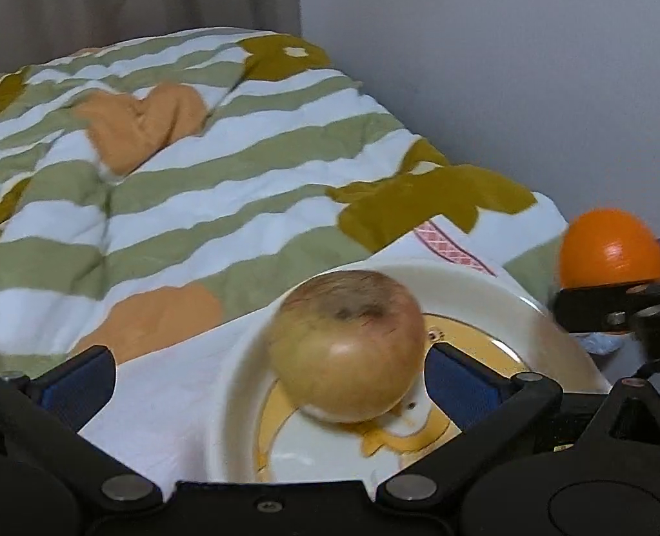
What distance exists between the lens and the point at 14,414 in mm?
75

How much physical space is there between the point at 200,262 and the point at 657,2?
0.666 metres

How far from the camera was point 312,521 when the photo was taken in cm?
5.8

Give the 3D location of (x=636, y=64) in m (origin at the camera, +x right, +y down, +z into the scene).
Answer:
(0.429, -0.265, 0.522)

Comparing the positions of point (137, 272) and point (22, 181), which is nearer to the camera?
point (137, 272)

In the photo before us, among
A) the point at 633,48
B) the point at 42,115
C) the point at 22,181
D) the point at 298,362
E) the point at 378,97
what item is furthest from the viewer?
the point at 378,97

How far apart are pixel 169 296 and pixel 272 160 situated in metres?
0.296

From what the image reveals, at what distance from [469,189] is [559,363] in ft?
0.976

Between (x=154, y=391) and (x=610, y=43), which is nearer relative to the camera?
(x=154, y=391)

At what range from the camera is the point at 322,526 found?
0.188 feet

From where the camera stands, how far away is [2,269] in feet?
1.446

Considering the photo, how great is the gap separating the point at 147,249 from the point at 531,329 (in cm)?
45.7

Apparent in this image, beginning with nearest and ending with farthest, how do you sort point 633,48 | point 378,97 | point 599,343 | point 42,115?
point 633,48
point 599,343
point 42,115
point 378,97

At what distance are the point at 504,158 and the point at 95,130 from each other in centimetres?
68.1

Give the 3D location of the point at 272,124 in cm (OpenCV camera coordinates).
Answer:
(-8.8, -22.6, 73.5)

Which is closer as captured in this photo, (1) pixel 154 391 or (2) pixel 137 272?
(1) pixel 154 391

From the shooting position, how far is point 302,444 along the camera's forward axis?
0.225m

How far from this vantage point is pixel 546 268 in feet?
1.570

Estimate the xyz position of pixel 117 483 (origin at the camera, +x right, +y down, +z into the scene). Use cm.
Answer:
(-3.0, 3.2, 6.1)

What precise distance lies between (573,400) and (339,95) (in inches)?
30.31

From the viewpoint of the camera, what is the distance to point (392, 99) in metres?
1.005

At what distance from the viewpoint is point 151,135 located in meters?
0.691

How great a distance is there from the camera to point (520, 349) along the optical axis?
265 millimetres
